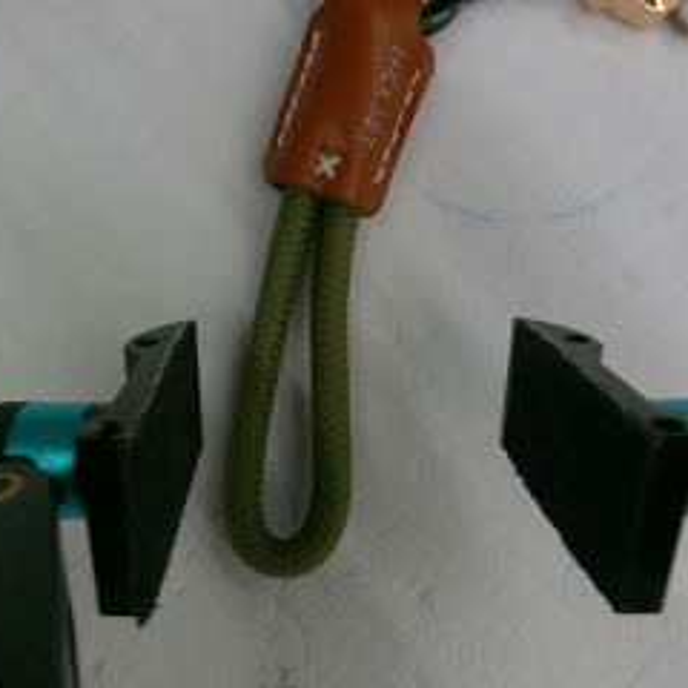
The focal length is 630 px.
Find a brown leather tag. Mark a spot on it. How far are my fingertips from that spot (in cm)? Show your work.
Where the fingertips would meet: at (338, 379), depth ~ 11.2 cm
Brown leather tag: at (362, 70), depth ~ 10.4 cm
Ahead = object depth - fingertip depth = 10.4 - 11.2 = -0.8 cm
Right of the fingertips ~ 0.3 cm
Down from the fingertips ~ -5.2 cm
Total distance = sqrt(ahead**2 + right**2 + down**2) = sqrt((-0.8)**2 + 0.3**2 + (-5.2)**2) = 5.3 cm
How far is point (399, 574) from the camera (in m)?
0.12
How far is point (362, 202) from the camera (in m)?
0.11
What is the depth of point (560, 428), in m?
0.08
